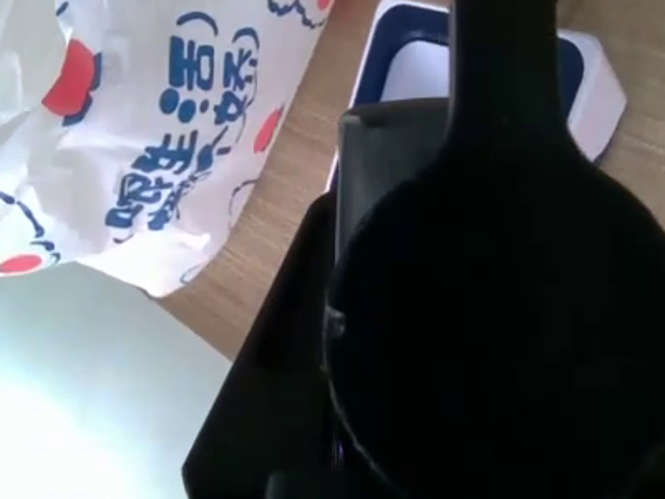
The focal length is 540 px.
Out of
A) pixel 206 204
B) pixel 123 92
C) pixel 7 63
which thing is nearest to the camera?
pixel 123 92

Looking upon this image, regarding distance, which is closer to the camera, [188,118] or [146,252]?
[188,118]

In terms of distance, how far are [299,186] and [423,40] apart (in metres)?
0.12

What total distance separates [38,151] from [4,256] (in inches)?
1.75

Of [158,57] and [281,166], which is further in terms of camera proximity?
[281,166]

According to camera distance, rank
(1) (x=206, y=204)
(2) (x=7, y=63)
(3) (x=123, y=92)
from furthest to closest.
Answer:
(2) (x=7, y=63)
(1) (x=206, y=204)
(3) (x=123, y=92)

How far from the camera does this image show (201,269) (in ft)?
1.02

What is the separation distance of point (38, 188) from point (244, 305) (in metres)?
0.16

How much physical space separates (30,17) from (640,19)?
335 mm

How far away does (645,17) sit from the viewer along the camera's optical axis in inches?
8.58

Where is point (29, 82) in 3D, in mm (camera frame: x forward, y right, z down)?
(335, -178, -99)

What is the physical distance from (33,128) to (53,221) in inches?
1.37

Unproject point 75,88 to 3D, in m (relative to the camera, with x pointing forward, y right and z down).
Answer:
(0.170, -0.077, -0.049)

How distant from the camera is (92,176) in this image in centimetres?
18.9

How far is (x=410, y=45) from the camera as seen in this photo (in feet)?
0.69

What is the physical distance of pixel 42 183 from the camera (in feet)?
0.58

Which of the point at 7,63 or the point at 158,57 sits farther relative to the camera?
the point at 7,63

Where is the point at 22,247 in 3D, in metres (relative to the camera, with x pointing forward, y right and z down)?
(0.191, -0.103, -0.001)

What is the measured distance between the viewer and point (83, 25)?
0.17 metres

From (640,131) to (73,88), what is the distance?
211mm

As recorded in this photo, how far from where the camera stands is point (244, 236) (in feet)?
1.06

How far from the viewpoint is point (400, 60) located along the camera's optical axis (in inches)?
8.38

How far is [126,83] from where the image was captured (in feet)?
0.59
